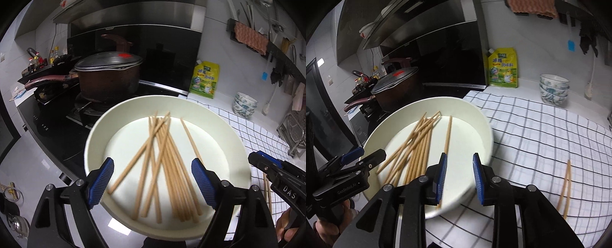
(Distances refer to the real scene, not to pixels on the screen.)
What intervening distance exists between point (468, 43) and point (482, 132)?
1.216ft

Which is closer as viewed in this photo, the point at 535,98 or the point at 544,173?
the point at 544,173

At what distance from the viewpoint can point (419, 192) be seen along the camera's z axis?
6.3 centimetres

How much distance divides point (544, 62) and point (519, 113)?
0.270 meters

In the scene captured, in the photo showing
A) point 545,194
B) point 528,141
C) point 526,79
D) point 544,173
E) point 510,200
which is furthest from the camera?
point 526,79

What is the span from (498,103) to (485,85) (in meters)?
0.151

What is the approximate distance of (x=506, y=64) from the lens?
406 millimetres

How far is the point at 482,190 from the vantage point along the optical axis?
0.229ft

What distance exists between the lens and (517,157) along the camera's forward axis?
22.1cm

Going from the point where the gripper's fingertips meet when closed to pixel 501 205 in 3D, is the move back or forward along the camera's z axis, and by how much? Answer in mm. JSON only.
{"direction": "back", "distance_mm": 76}

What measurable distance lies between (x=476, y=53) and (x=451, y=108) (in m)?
0.273

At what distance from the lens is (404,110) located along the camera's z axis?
304 millimetres

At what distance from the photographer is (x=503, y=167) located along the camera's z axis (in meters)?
0.213

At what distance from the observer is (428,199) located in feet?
0.211

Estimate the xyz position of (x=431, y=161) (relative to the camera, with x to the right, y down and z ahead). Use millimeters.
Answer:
(-58, 63, 228)

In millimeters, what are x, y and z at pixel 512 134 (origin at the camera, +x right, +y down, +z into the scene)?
(129, 9, 269)

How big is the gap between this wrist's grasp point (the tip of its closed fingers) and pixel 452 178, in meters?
0.082

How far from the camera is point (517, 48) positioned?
343 mm

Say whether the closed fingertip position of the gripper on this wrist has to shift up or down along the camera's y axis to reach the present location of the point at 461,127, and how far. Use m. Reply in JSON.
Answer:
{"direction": "up", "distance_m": 0.042}

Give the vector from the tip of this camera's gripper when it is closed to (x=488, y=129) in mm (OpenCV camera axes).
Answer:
(46, -38, 58)

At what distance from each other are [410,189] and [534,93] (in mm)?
496

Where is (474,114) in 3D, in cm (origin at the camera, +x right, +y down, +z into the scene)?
(3.1, -3.2, 24.7)

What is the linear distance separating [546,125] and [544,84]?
142 millimetres

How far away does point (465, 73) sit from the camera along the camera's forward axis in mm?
479

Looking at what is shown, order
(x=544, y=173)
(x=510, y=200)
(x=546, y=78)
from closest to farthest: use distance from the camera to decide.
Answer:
(x=510, y=200), (x=544, y=173), (x=546, y=78)

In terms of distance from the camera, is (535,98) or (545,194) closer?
(545,194)

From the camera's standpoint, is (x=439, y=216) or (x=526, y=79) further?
(x=526, y=79)
